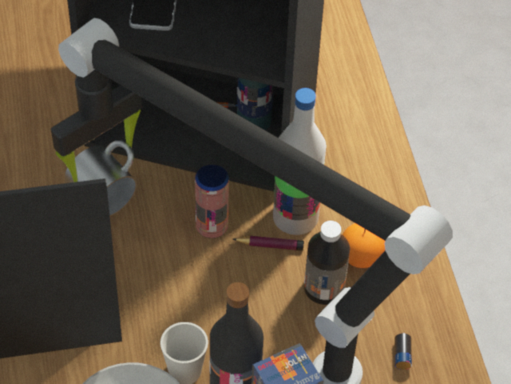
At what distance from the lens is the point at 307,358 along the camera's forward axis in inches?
72.60

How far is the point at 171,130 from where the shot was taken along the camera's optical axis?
2343 mm

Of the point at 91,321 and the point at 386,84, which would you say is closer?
the point at 91,321

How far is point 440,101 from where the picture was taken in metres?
3.271

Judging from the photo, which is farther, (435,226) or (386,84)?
(386,84)

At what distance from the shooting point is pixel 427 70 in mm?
3330

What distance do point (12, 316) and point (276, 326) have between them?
436 mm

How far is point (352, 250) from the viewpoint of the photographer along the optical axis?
214.9 cm

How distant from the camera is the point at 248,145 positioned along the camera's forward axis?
5.798 feet

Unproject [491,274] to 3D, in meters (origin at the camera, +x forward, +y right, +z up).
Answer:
(2.967, 0.517, -0.179)

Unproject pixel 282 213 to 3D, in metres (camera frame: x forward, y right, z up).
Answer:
(2.199, 0.043, -0.034)

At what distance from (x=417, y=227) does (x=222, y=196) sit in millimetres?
551

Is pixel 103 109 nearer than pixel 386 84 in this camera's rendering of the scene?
Yes

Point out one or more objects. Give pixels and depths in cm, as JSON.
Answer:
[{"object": "bottle", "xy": [235, 341], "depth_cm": 185.2}, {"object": "mug", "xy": [108, 169], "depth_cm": 214.0}]

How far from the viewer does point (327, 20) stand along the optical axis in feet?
8.309

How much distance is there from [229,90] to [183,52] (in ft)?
1.030

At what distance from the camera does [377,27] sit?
3.416 meters

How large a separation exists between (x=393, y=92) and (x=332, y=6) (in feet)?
2.494
